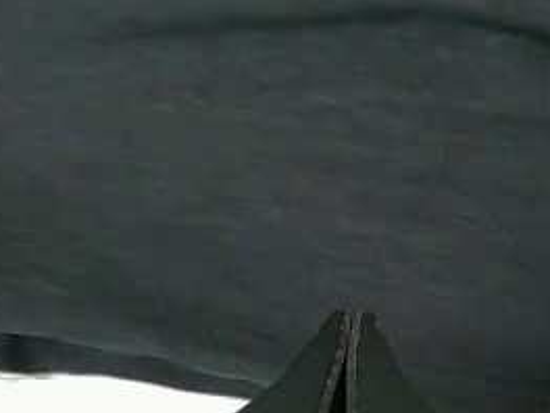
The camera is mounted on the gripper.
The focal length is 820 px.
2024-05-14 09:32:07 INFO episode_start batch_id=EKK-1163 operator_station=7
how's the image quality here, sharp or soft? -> soft and a bit blurry
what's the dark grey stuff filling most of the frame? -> dark fabric, maybe a garment
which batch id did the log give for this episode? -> The log gives batch id EKK-1163.
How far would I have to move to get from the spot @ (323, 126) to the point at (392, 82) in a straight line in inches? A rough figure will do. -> 1in
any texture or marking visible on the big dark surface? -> faint, streaky heathered texture
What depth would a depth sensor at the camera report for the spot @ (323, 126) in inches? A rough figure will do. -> 10in
